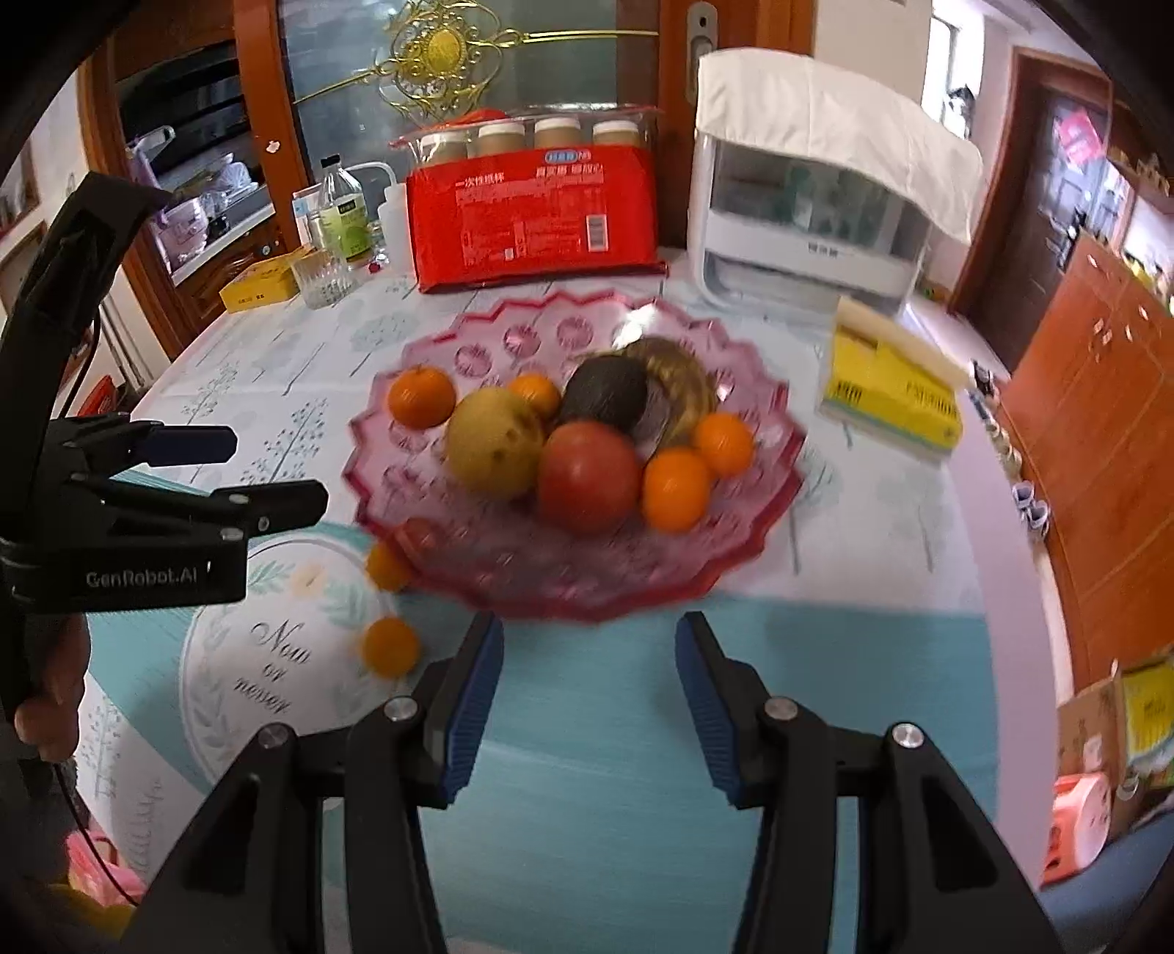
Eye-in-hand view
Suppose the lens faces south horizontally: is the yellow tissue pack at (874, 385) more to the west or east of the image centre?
West

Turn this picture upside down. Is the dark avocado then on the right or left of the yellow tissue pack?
Right

